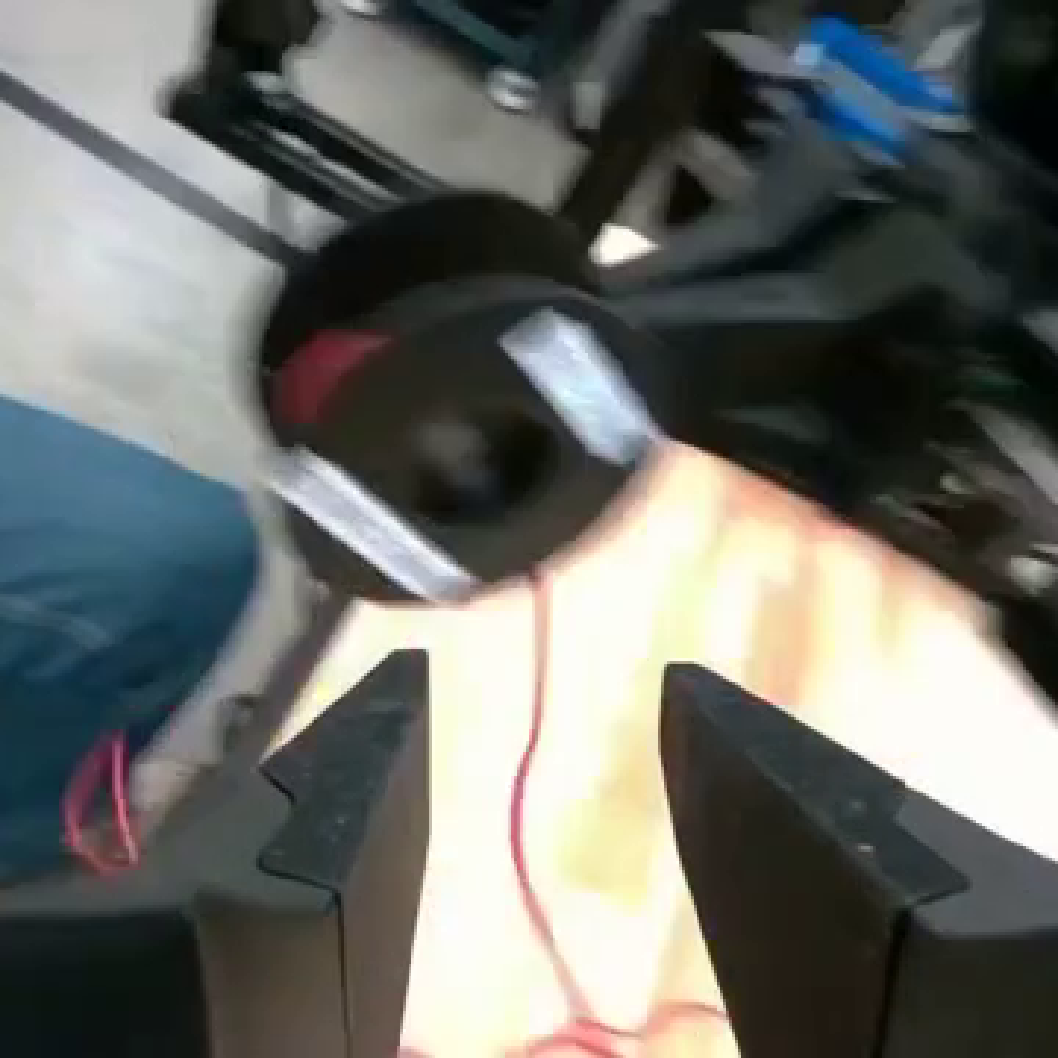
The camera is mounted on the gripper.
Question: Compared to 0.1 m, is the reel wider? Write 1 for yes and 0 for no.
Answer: 0

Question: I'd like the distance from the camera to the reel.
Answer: ~0.148 m

